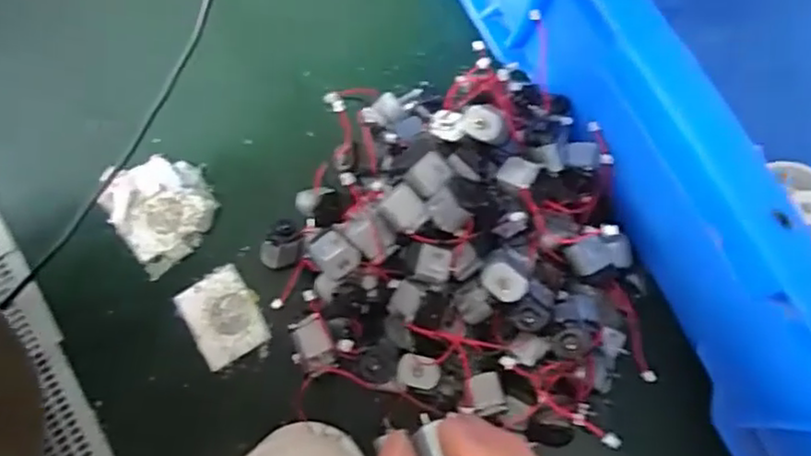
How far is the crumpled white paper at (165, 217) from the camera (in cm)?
38.0
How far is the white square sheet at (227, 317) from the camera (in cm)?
36.2
